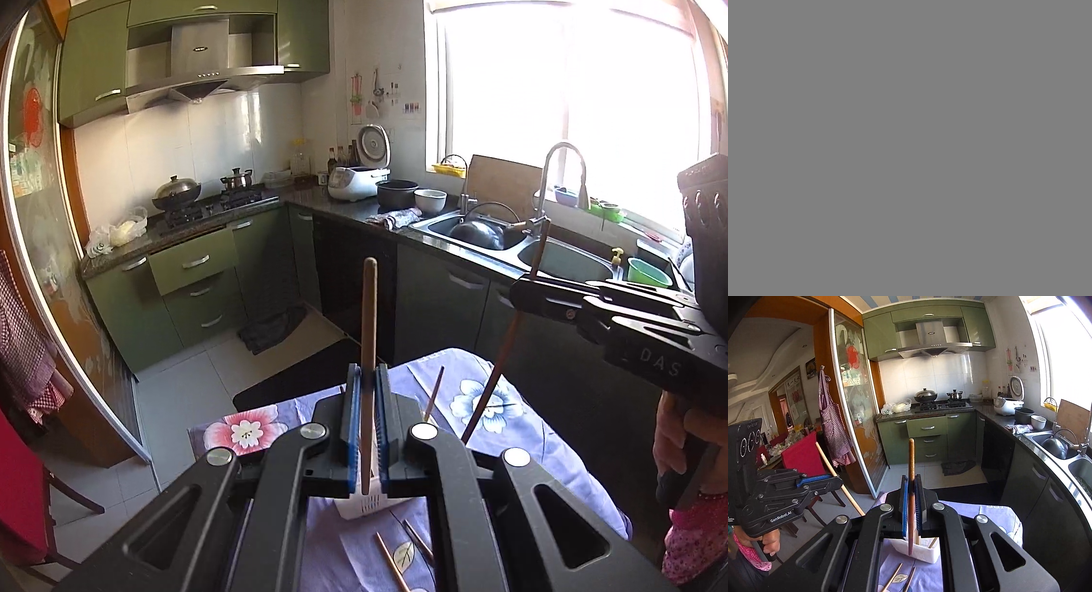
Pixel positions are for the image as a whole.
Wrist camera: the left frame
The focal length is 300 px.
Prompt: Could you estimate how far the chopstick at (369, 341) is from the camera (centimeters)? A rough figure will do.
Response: 12 centimeters

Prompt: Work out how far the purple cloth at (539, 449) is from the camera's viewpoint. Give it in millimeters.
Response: 416 millimeters

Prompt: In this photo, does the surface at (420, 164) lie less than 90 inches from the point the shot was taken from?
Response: yes

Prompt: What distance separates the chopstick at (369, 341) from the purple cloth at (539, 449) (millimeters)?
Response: 500 millimeters

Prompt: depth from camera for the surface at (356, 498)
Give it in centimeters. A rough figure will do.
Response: 30 centimeters

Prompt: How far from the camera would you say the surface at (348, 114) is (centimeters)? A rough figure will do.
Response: 176 centimeters

